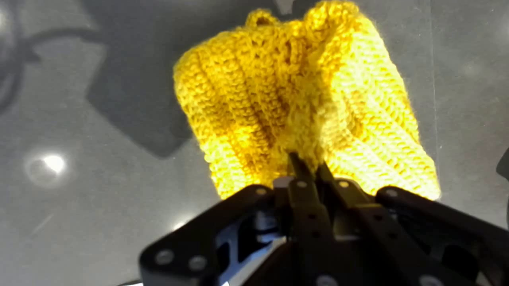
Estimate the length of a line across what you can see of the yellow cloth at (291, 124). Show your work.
True size ≈ 13.3 cm
Opposite edges: (204, 157), (403, 83)
Size in the image = √((403 - 204)² + (157 - 83)²) = 212 px
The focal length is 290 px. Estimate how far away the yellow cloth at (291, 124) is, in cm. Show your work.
Distance = focal length × true size / size in the image = 290 × 13.3 / 212 = 18.2 cm
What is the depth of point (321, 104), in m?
0.157
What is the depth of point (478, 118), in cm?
24.7
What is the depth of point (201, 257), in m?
0.086
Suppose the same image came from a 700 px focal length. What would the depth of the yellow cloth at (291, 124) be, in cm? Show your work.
Distance = focal length × true size / size in the image = 700 × 13.3 / 212 = 43.9 cm
